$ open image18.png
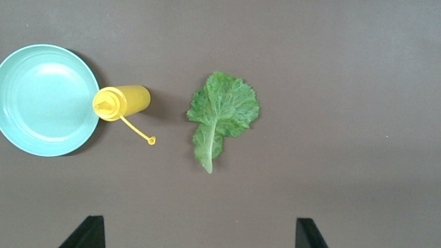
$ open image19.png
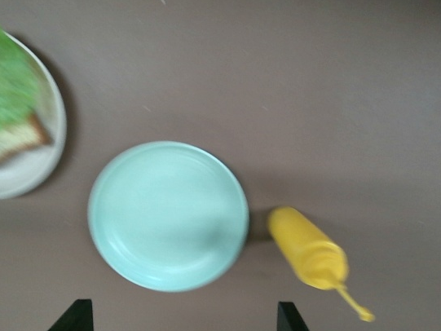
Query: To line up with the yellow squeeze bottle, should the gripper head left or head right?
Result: Right.
